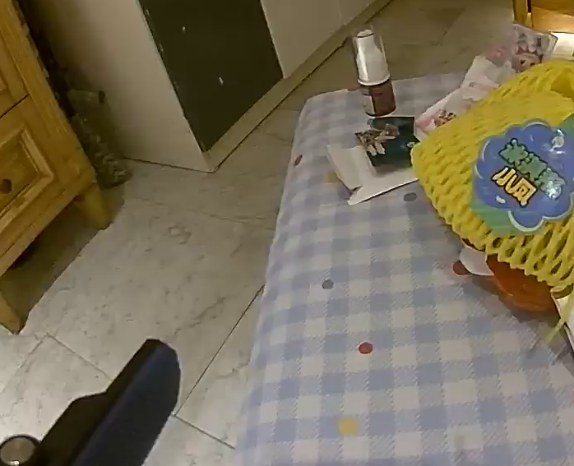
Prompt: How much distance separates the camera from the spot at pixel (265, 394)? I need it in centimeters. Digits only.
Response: 32.6

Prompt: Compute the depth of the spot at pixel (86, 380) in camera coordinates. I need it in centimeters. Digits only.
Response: 94.6

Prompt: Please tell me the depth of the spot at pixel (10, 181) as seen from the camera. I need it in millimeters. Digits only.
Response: 1018

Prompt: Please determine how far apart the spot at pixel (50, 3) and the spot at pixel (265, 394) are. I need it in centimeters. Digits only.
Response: 125.4

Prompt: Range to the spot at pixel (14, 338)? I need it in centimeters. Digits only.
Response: 109.8

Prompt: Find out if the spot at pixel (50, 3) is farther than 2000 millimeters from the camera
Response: no

